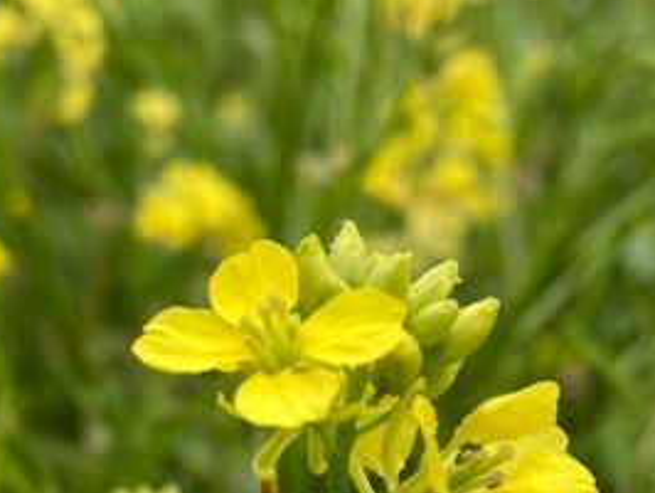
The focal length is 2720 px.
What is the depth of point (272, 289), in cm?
19.5
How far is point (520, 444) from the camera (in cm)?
19.4
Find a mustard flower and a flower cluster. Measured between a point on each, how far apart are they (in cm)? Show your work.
Mustard flower: at (274, 338), depth ≈ 19.0 cm
Flower cluster: at (385, 481), depth ≈ 19.5 cm
Gap in the image plane ≈ 1.2 cm
Depth gap = 19.5 - 19.0 = 0.5 cm
Straight-line distance = sqrt(gap in the image plane^2 + depth gap^2) = sqrt(1.2^2 + 0.5^2) = 1.3 cm
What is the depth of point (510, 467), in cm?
19.3
